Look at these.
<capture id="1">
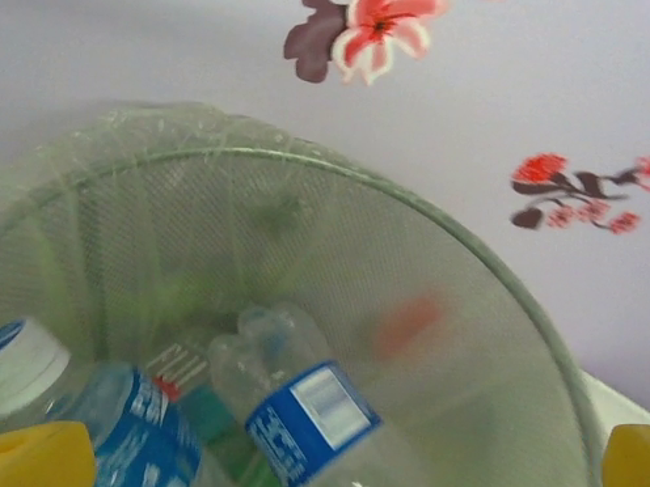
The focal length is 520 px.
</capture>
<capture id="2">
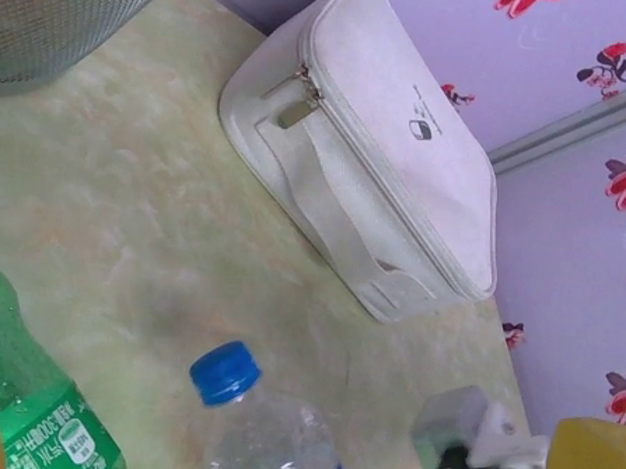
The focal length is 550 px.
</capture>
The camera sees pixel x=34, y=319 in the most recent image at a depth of 9.5 inches.
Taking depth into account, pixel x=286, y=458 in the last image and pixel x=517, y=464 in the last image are 3.7 inches apart.
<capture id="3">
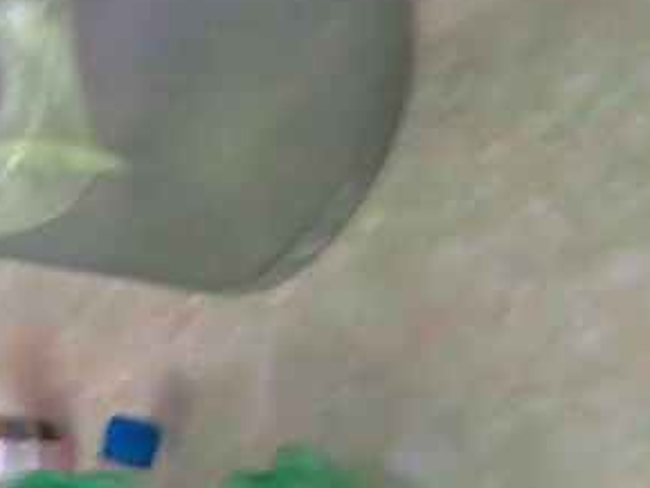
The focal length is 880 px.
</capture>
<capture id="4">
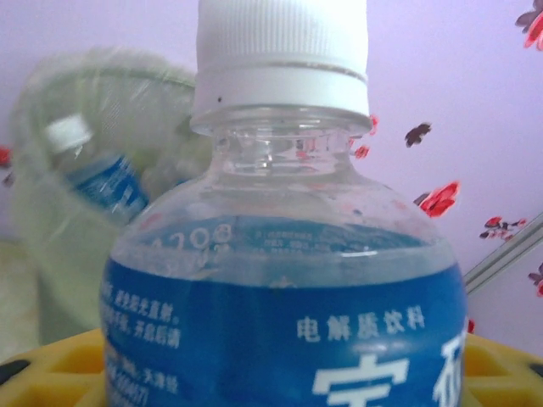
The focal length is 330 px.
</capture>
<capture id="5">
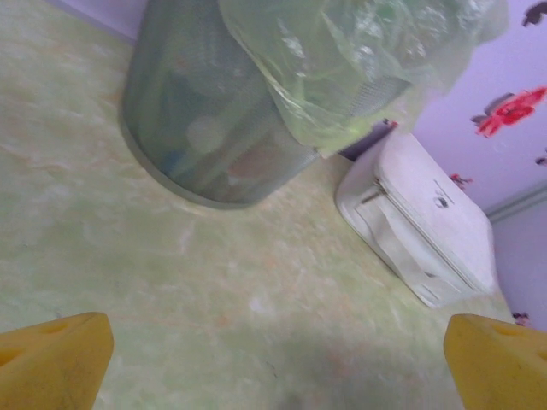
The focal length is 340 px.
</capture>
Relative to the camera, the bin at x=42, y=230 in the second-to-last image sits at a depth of 7.8 inches.
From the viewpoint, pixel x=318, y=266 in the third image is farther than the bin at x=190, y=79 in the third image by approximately 4.1 inches.
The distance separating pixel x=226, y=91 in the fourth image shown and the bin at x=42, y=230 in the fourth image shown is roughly 7.2 inches.
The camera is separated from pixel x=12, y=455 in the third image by 20.2 inches.
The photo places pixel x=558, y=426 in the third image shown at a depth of 12.6 inches.
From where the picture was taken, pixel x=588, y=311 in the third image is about 12.8 inches away.
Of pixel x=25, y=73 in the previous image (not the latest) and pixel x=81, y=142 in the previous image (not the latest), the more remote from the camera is pixel x=25, y=73 in the previous image (not the latest).
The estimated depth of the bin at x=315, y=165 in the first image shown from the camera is 11.5 inches.
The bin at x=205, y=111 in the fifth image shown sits 10.9 inches from the camera.
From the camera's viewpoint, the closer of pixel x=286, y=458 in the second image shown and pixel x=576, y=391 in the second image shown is pixel x=286, y=458 in the second image shown.
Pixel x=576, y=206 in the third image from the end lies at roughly 13.4 inches from the camera.
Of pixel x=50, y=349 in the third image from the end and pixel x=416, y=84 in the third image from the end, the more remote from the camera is pixel x=50, y=349 in the third image from the end.
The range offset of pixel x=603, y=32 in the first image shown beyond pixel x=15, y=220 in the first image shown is 2.7 inches.
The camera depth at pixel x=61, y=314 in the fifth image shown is 9.5 inches.
